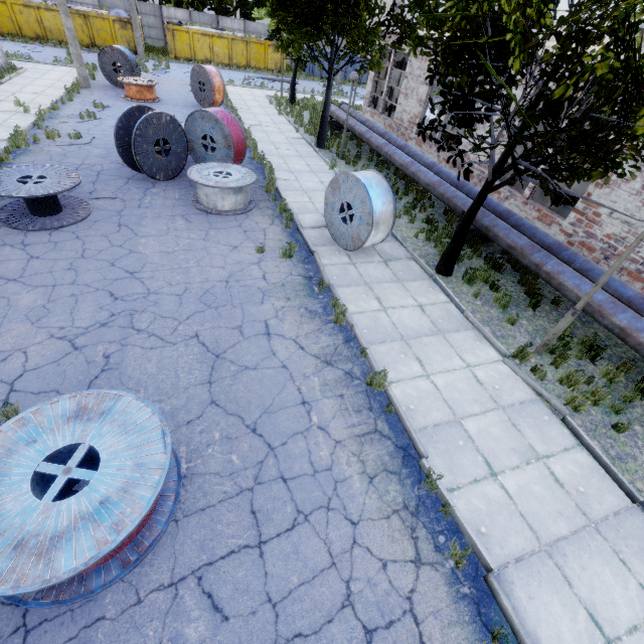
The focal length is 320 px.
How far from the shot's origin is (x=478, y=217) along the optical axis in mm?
9938

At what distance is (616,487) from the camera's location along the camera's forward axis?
523 centimetres

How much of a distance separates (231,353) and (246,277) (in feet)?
8.14

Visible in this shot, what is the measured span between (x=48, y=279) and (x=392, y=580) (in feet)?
27.5

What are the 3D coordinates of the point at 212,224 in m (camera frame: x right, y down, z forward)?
(-3.23, -2.87, 9.53)

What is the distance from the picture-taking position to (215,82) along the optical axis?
18.6 meters

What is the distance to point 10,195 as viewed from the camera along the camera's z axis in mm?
7430

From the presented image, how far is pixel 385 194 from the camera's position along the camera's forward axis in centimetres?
839

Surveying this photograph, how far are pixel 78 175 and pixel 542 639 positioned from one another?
12.8m

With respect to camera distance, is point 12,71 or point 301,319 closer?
point 301,319

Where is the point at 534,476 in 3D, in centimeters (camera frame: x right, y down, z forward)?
(342, 248, 517)

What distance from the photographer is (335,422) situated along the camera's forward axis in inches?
212

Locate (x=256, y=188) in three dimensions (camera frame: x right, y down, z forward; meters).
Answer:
(-2.44, -4.93, 11.91)

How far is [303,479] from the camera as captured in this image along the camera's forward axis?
4.63m

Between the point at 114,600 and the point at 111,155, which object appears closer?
the point at 114,600

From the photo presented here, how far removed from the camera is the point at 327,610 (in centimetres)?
364

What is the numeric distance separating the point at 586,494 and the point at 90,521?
267 inches

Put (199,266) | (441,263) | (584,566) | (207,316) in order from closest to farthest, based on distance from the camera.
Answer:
(584,566) < (207,316) < (199,266) < (441,263)

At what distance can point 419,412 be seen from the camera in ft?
18.9

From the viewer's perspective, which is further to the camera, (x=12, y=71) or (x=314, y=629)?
(x=12, y=71)

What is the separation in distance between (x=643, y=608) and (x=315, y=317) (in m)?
6.44

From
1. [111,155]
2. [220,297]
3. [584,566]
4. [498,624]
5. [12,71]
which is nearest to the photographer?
[498,624]

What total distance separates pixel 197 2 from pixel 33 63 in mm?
22676
